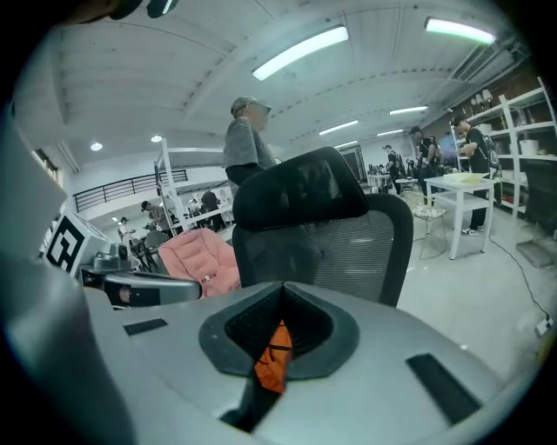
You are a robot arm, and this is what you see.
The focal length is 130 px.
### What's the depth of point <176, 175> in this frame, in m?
The camera is 6.10 meters from point <176, 175>.

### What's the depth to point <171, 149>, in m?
The depth is 1.16 meters.

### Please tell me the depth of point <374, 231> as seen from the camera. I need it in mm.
256 millimeters or so.

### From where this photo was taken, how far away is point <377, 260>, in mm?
Depth: 252 millimeters.

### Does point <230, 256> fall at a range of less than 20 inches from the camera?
Nope

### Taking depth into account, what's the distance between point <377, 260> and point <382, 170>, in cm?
The distance is about 572 centimeters.

